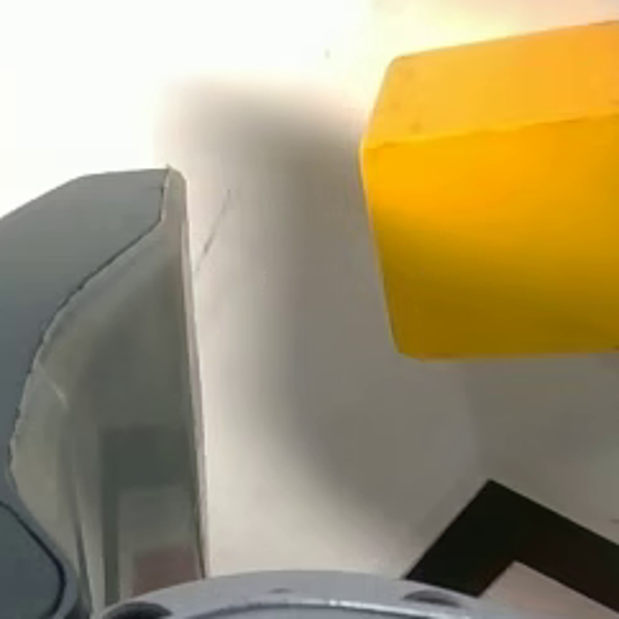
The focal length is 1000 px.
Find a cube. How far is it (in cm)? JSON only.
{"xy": [512, 190], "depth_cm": 14.7}
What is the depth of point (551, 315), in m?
0.155
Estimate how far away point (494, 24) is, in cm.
17.3
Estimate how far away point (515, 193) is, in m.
0.147
